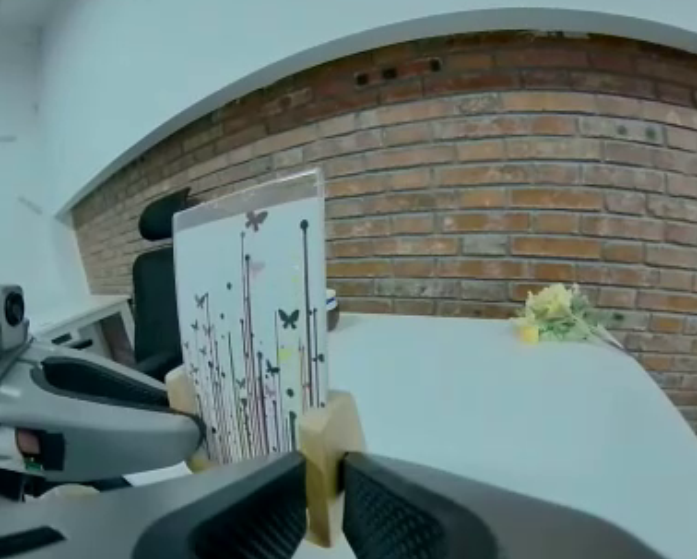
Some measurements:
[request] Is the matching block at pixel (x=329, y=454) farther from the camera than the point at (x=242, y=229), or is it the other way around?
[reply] point at (x=242, y=229)
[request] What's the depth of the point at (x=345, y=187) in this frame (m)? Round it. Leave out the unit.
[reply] 0.79
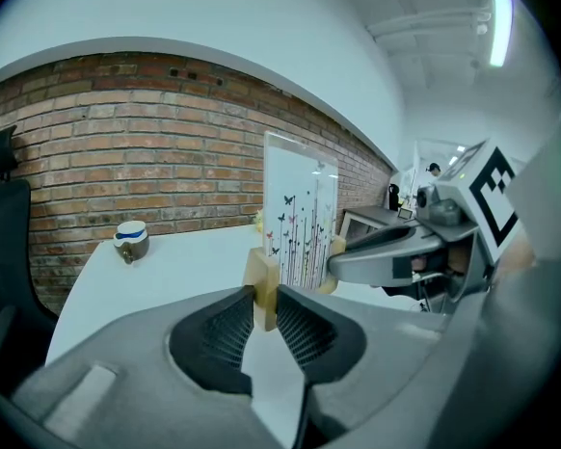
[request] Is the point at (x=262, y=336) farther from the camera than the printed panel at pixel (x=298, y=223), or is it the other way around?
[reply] point at (x=262, y=336)
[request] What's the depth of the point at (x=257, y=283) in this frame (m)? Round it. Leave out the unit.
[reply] 0.11
